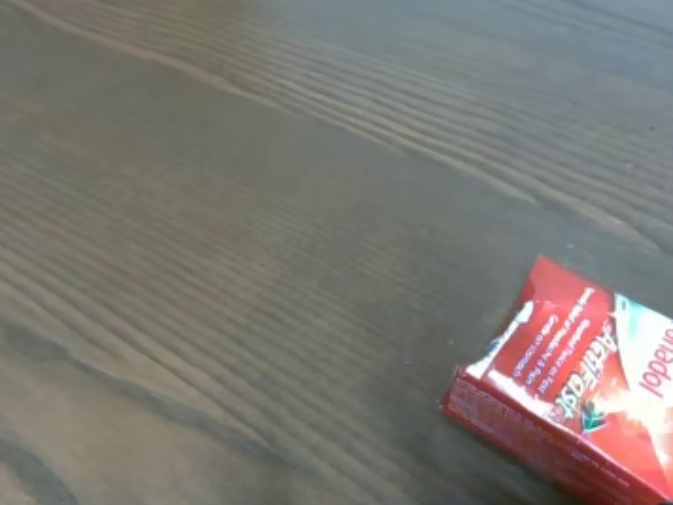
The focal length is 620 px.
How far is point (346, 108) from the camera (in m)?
0.358
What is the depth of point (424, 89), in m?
0.371
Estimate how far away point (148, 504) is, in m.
0.214
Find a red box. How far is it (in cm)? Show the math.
Position in the image: (598, 390)
Edge pixels: (553, 479), (640, 305)
Span in the image = sqrt((640 - 553)^2 + (479 - 305)^2) = 195 px
Physical span ≈ 6.9 cm
Depth = focal length * physical span / span in the image = 620 * 6.9 / 195 = 21.9 cm
